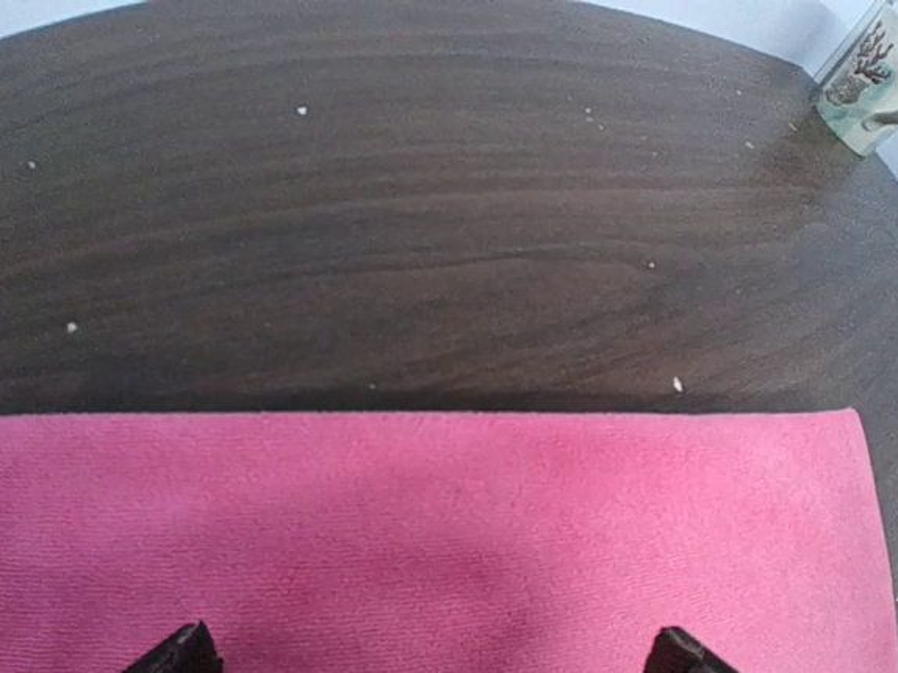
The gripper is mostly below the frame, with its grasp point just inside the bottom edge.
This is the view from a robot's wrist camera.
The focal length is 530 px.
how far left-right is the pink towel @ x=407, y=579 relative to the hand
Left: 6 millimetres.
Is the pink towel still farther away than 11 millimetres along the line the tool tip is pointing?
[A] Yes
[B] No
[A]
